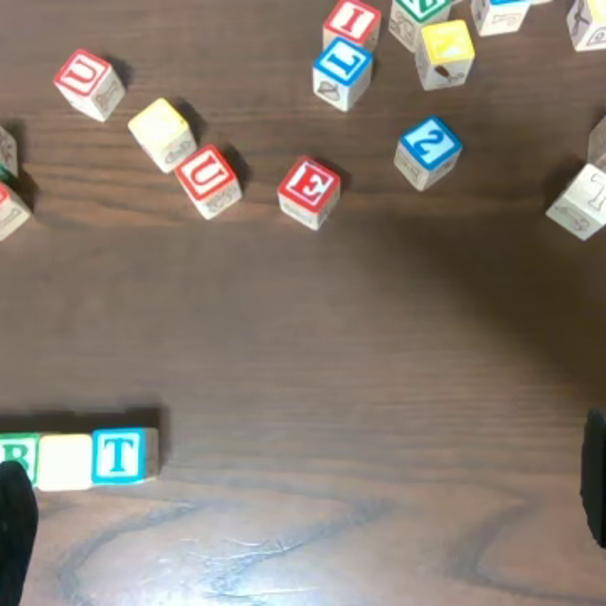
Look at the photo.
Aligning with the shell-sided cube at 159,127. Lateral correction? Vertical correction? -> Translate 93 millimetres to the left and 27 millimetres up.
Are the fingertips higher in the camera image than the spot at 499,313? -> No.
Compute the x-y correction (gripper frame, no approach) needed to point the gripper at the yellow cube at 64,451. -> Aligning the claw with the yellow cube at 64,451 in the end effector's frame takes 133 millimetres to the left and 135 millimetres down.
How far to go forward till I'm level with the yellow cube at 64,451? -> 173 millimetres from the fingertips.
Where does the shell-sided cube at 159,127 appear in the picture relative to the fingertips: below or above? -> In the picture, the shell-sided cube at 159,127 is above the fingertips.
